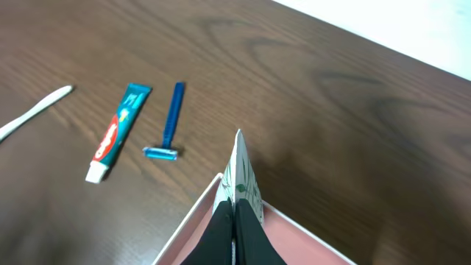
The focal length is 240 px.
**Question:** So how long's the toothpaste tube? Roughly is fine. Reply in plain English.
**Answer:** The object referred to as the toothpaste tube is roughly 6 inches long.

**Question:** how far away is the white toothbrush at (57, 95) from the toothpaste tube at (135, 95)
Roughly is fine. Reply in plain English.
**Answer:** The real-world distance between the toothpaste tube at (135, 95) and the white toothbrush at (57, 95) is approximately 5 inches.

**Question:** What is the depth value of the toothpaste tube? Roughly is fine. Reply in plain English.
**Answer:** From the viewpoint of this photo, the toothpaste tube is 13 inches away.

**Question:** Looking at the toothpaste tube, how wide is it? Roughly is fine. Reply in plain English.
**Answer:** Measured across, the toothpaste tube comes to 1 inch.

